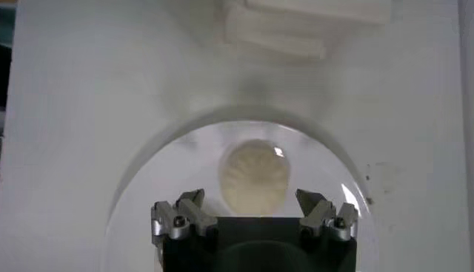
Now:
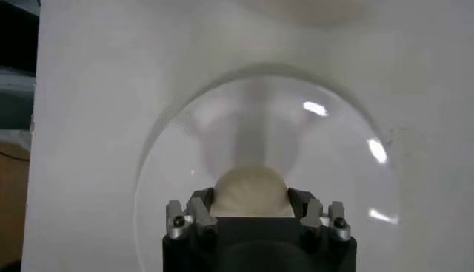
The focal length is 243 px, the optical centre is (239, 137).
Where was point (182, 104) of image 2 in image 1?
[154, 147]
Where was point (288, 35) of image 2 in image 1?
[262, 67]
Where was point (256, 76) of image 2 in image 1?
[231, 112]
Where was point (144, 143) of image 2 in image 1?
[114, 191]
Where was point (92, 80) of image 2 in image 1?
[58, 128]
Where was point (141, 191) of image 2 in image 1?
[112, 245]
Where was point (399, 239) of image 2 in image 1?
out of view
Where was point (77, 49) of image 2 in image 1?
[40, 97]
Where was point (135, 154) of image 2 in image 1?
[106, 204]
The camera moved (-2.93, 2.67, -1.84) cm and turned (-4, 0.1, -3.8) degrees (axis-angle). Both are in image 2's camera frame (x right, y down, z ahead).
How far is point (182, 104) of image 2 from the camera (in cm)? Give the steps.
Match in image 1: (154, 147)
Lens distortion: small
With the camera's turn undone = (154, 147) rotated by (4, -0.1, 3.8) degrees = (154, 124)
Disparity in x = 154 - 182 = -28 px
Pixels from centre = 154 - 239 = -85 px
Depth = (focal length * move right - pixels from centre * move ahead) / disparity = (243 * (-2.93) - (-85) * (-1.84)) / (-28) = (-711.99 - 156.4) / (-28) = -868.39 / (-28) = 31.0 cm
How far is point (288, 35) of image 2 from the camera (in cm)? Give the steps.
Match in image 1: (262, 67)
Lens distortion: small
With the camera's turn undone = (262, 67) rotated by (4, -0.1, 3.8) degrees = (267, 50)
Disparity in x = 267 - 288 = -21 px
Pixels from centre = 267 - 239 = 28 px
Depth = (focal length * move right - pixels from centre * move ahead) / disparity = (243 * (-2.93) - 28 * (-1.84)) / (-21) = (-711.99 - (-51.52)) / (-21) = -660.47 / (-21) = 31.5 cm
